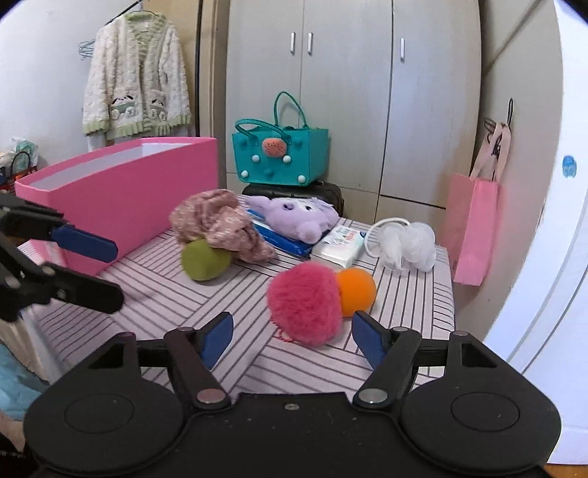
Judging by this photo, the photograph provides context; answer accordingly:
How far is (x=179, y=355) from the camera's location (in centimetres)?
7.6

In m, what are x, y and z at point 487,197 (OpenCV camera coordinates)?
(0.453, -0.134, 0.500)

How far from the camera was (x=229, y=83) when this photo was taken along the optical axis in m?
1.021

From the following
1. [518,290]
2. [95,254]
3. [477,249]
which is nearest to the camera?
[95,254]

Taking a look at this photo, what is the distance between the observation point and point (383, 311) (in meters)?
0.240

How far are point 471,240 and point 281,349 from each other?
1.854 feet

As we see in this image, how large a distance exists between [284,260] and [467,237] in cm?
48.9

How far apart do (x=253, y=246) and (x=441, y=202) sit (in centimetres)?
95.7

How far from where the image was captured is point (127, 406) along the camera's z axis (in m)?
0.046

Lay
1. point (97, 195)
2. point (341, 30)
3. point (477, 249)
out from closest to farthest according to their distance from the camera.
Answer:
1. point (97, 195)
2. point (477, 249)
3. point (341, 30)

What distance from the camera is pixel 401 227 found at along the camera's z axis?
0.986 ft

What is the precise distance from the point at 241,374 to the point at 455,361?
0.145 metres

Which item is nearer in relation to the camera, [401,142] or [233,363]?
[233,363]

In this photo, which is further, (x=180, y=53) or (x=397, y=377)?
(x=180, y=53)

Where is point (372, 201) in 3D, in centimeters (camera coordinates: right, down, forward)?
(33.1, -21.9, 106.0)

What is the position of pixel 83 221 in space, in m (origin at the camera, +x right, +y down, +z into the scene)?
(-0.215, -0.035, 0.223)

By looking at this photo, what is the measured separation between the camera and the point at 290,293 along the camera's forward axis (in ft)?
0.630

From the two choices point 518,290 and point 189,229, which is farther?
point 518,290

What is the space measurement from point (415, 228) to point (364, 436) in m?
0.276

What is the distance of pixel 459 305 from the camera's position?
2.319 ft

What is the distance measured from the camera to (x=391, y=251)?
288 millimetres

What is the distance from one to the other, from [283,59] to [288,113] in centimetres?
24.2

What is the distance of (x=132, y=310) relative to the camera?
0.216 m
